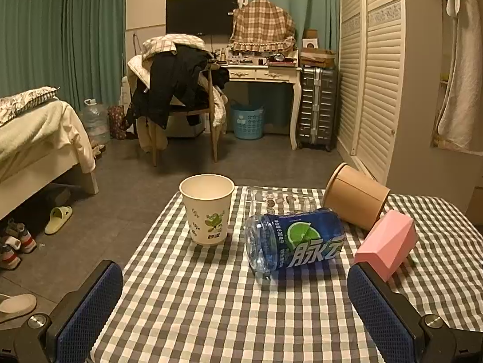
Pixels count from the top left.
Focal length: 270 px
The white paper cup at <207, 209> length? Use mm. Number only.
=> 98
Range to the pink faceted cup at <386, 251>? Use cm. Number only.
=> 26.7
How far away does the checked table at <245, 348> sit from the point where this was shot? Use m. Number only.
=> 0.221
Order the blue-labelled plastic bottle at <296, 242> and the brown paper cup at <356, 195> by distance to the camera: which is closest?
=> blue-labelled plastic bottle
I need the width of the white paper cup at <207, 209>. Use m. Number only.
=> 0.060
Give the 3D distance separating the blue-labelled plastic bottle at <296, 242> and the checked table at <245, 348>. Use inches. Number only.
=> 4.9
